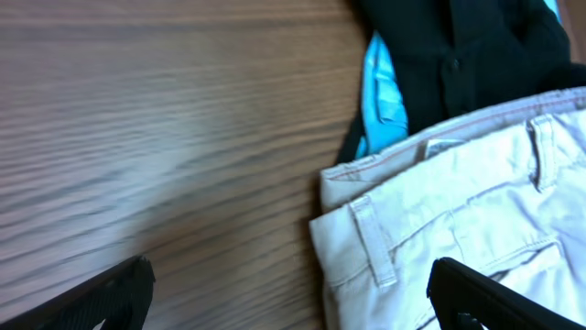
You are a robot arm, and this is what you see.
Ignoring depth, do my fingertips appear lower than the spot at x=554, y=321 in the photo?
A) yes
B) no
B
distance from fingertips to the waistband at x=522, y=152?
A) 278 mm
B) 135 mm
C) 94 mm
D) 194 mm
D
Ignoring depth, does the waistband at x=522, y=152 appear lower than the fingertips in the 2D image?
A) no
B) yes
A
